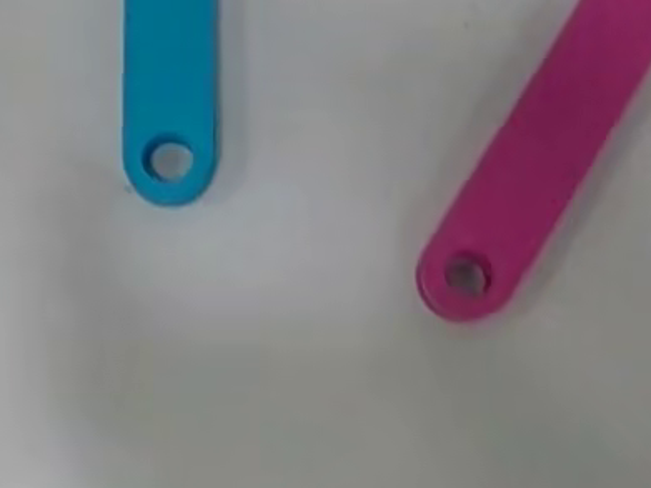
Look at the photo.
Operator: how far is the loose pink strip located at <613, 40> from pixel <606, 475> in real life
Report lengths in m. Leave out the unit.
Robot: 0.081
Operator: Pixel <20, 59>: less than 0.11 metres from camera?
Robot: No.
Operator: How much distance separates the camera from the loose pink strip located at <613, 40>? Report lengths in m. Leave out the unit.
Robot: 0.215
Operator: In this picture, how far from the camera is pixel <606, 475>? Report lengths in m. Leave out the unit.
Robot: 0.206
Operator: If I drew a straight line from pixel <490, 265> to pixel <430, 37>, how long would it be? Report lengths in m. Leave out the unit.
Robot: 0.049
Operator: What distance is pixel <490, 265> from the camera at? Report lengths in m. Leave out the unit.
Robot: 0.205
Operator: Give me the range from the camera to pixel <107, 443>. Report lengths in m. Leave out the unit.
Robot: 0.202
